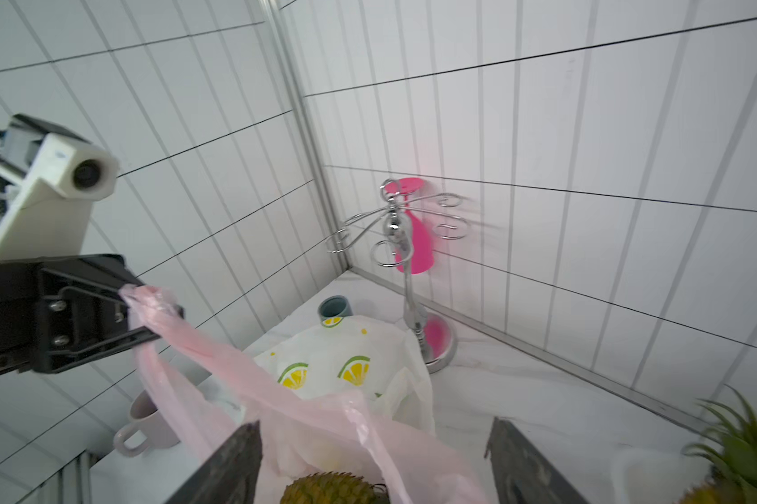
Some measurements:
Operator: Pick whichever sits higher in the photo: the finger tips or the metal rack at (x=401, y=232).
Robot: The metal rack at (x=401, y=232) is higher in the photo.
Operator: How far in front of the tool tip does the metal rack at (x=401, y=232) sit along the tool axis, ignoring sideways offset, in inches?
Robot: Around 15.7in forward.
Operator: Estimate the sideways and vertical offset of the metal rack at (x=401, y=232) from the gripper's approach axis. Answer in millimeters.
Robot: Move 41mm to the right and 81mm down.
